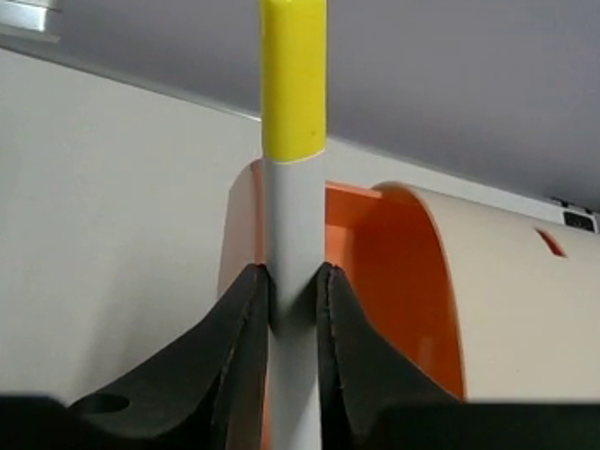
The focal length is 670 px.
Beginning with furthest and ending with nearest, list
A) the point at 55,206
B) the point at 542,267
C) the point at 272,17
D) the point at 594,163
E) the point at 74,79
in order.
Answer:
1. the point at 594,163
2. the point at 74,79
3. the point at 55,206
4. the point at 542,267
5. the point at 272,17

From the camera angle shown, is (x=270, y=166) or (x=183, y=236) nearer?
(x=270, y=166)

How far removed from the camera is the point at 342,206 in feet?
1.026

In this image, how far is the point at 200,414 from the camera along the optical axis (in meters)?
0.072

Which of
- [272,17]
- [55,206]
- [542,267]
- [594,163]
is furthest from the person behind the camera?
[594,163]

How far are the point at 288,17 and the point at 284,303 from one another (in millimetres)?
64

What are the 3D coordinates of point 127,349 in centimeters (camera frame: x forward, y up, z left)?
(44.5, -8.2, 11.3)

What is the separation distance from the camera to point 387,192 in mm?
305

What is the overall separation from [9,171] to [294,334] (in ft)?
1.316

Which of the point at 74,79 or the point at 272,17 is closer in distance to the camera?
the point at 272,17

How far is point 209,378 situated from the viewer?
0.086 metres

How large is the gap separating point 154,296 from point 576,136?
0.438 m

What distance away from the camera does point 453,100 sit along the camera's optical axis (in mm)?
628

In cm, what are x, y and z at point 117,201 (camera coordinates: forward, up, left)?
(50.6, 1.8, 13.6)

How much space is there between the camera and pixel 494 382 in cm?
21.2

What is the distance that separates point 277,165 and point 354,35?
1.555ft

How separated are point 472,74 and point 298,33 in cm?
51.8

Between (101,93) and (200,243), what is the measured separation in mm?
162

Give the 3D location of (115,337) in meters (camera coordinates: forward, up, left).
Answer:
(0.447, -0.074, 0.121)

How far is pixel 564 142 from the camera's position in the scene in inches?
25.93

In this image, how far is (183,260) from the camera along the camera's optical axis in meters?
0.495

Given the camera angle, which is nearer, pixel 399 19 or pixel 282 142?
pixel 282 142

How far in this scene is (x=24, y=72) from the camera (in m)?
0.548
